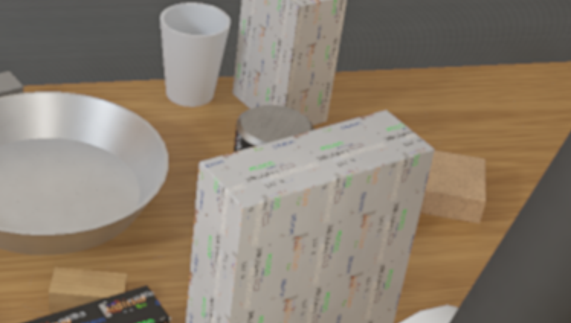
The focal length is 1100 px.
### Estimate how far from the lens the cup at <193, 52> is. [cm]
From where the picture was taken, the cup at <193, 52> is about 119.7 cm away.

### Need depth of the box at <289, 38> from the camera. [cm]
The depth of the box at <289, 38> is 115.6 cm.

### what depth is pixel <300, 107> at
[cm]
Pixel <300, 107> has a depth from the camera of 121.3 cm.

